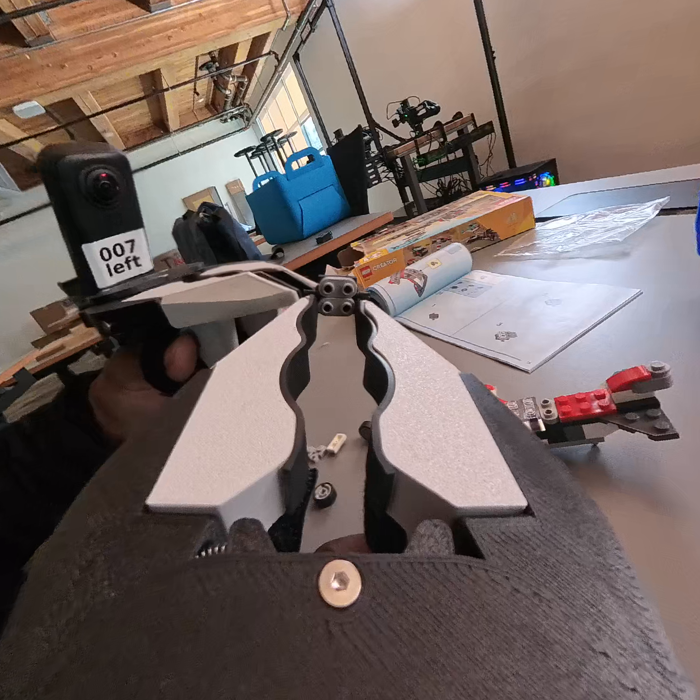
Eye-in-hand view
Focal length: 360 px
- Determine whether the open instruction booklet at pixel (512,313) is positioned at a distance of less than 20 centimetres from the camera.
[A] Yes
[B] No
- [B] No
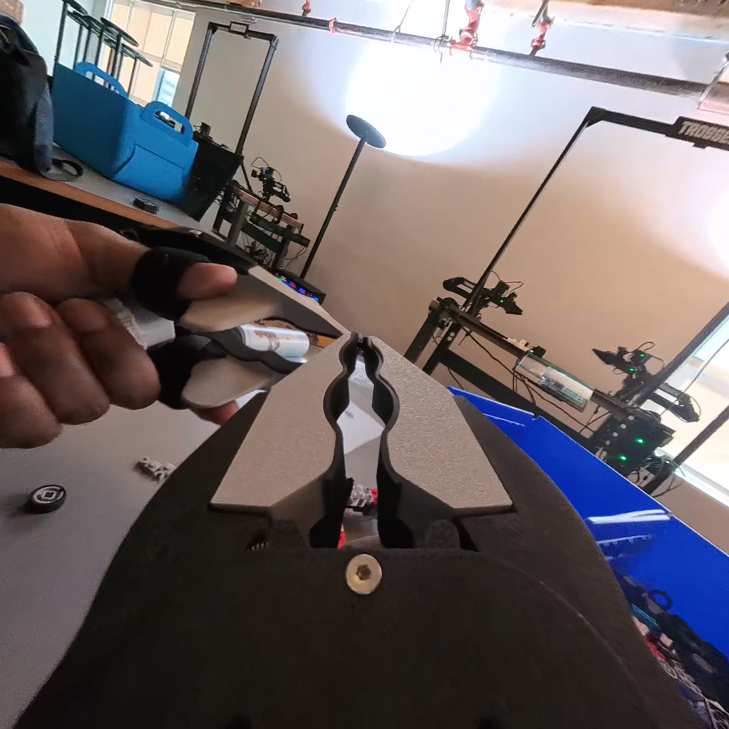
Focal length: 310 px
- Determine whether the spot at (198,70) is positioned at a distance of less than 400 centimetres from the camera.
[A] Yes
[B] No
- [A] Yes
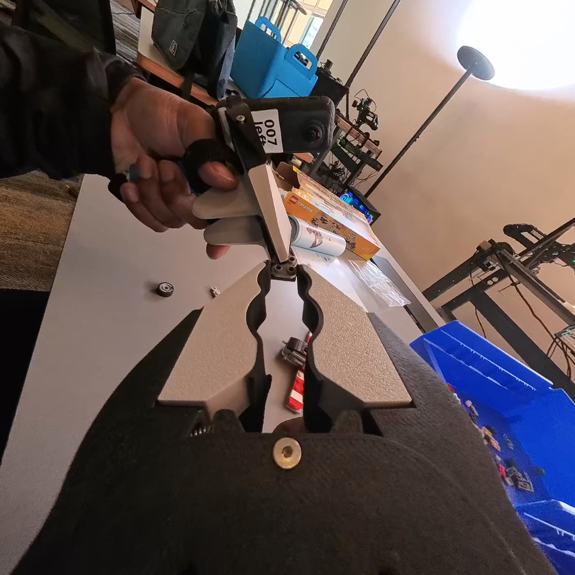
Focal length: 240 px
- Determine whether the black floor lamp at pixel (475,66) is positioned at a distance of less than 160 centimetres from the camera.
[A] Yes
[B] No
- [B] No
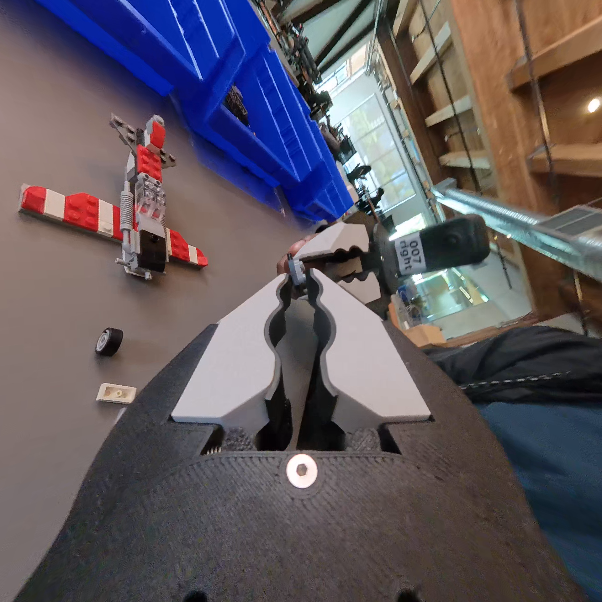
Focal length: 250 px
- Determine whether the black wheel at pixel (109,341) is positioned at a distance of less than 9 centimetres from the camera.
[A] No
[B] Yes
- [A] No
